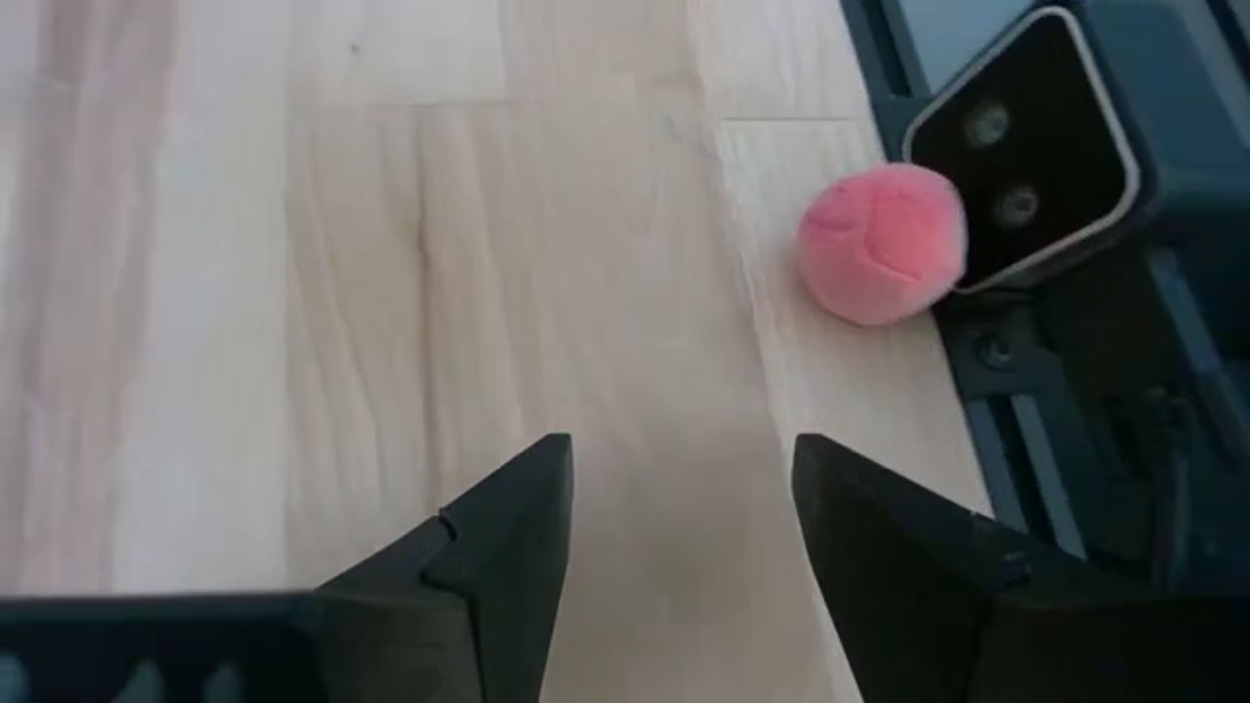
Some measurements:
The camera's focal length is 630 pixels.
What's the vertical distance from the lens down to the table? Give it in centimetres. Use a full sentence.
The lens's height over the table is 12.0 cm.
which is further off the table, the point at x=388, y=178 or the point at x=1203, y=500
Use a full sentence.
The one that's higher is the point at x=1203, y=500.
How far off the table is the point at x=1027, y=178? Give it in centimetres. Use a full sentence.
The point at x=1027, y=178 is 3.5 cm above the table.
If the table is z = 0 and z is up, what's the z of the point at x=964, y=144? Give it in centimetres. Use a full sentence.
Measured up from the table, the point at x=964, y=144 is at 2.5 cm.
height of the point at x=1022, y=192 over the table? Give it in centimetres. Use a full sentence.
Measured up from the table, the point at x=1022, y=192 is at 3.3 cm.
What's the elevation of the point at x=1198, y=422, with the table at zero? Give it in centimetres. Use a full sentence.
The point at x=1198, y=422 is 3.5 cm above the table.
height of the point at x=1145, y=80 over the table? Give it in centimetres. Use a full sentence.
Measured up from the table, the point at x=1145, y=80 is at 5.2 cm.
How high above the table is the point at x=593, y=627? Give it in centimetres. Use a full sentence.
The point at x=593, y=627 is 0.0 cm above the table.
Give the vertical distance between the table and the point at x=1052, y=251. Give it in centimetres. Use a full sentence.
Relative to the table, the height of the point at x=1052, y=251 is 3.4 cm.
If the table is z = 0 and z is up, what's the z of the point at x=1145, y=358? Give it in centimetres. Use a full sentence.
Measured up from the table, the point at x=1145, y=358 is at 3.2 cm.
